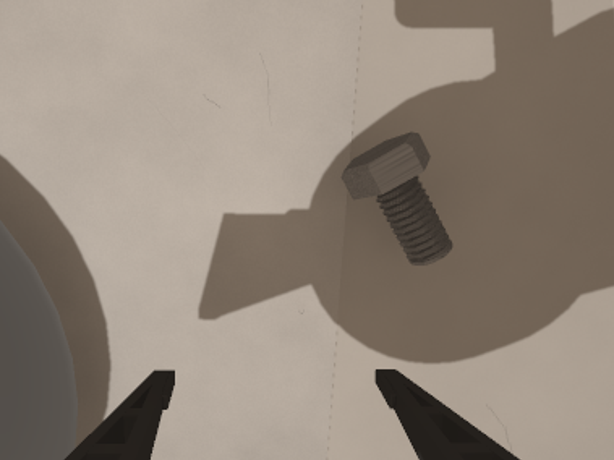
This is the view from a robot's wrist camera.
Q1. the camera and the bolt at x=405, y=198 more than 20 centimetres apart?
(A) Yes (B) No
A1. (B) No

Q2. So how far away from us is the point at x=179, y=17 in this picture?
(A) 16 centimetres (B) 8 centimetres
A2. (A) 16 centimetres

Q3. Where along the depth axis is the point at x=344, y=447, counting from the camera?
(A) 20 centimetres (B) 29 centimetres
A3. (A) 20 centimetres

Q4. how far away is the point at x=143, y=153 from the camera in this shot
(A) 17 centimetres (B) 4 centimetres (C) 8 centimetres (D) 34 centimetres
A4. (A) 17 centimetres

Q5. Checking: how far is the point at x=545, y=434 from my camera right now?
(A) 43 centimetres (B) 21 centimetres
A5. (B) 21 centimetres

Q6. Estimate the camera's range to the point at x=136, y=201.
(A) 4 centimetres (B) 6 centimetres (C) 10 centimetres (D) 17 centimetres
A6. (D) 17 centimetres

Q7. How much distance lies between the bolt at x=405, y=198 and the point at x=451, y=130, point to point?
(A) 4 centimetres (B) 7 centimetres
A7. (A) 4 centimetres

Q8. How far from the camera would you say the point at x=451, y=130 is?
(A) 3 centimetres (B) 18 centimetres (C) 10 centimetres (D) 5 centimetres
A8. (B) 18 centimetres

